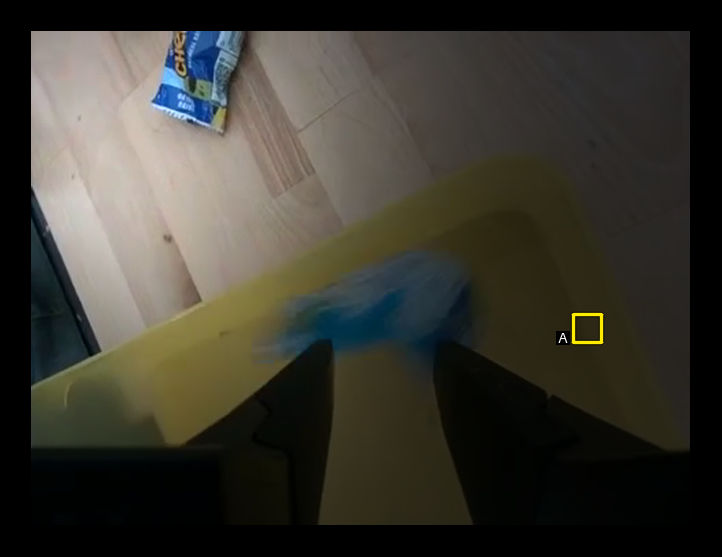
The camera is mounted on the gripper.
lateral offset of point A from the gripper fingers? 8.5 centimeters right.
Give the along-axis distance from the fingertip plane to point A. ~6.0 centimeters.
